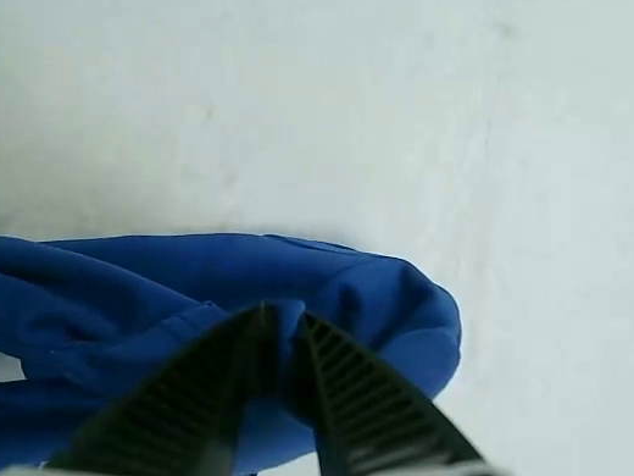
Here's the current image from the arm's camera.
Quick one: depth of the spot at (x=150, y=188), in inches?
8.9 in
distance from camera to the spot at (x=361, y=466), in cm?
8.3 cm
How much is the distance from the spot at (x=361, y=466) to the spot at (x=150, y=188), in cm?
17.0 cm
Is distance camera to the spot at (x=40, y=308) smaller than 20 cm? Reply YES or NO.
YES
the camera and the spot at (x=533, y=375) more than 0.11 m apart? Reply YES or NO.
YES
